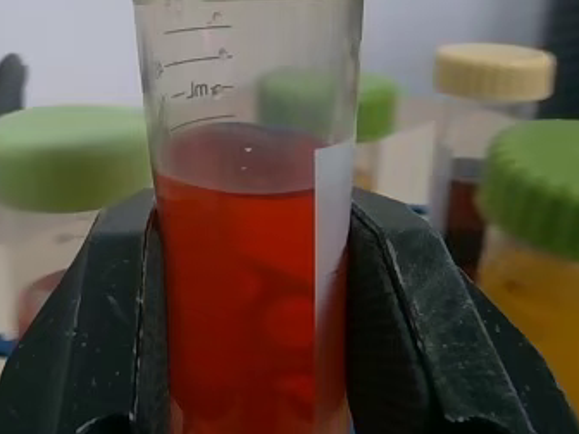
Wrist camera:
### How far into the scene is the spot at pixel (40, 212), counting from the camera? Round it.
13 cm

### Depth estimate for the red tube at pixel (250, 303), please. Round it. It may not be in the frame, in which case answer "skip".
8 cm

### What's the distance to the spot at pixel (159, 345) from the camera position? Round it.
7 cm

